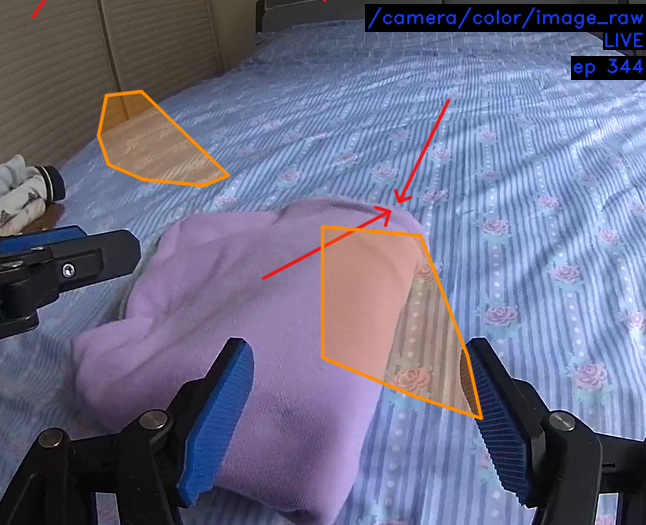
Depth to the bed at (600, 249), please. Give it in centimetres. 24.1
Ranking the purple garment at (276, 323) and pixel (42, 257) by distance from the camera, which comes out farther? purple garment at (276, 323)
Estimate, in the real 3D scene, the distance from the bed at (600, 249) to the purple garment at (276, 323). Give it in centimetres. 24.6
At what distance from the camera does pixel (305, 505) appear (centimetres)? 12.2
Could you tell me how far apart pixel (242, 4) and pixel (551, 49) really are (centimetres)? 180.5
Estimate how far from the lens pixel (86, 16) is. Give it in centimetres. 116.4
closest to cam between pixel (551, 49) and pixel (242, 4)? pixel (551, 49)
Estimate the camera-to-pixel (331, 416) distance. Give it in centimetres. 14.5
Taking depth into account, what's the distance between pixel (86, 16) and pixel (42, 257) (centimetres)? 175.9
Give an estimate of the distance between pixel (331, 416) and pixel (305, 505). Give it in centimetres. 3.8
